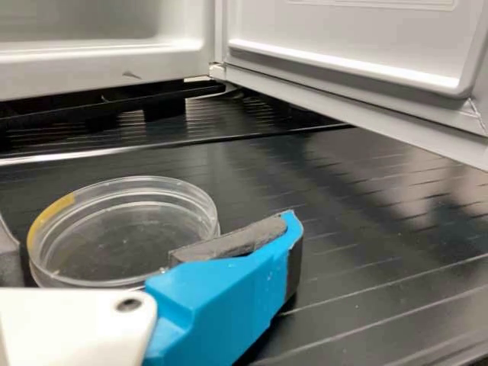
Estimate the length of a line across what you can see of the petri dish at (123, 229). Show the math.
Actual size ~ 9.1 cm
Edges: (28, 245), (218, 220)
Size in pixels = sqrt((218 - 28)**2 + (245 - 220)**2) = 192 px
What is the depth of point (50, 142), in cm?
32.6
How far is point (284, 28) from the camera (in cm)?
32.1
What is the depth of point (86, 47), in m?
0.367
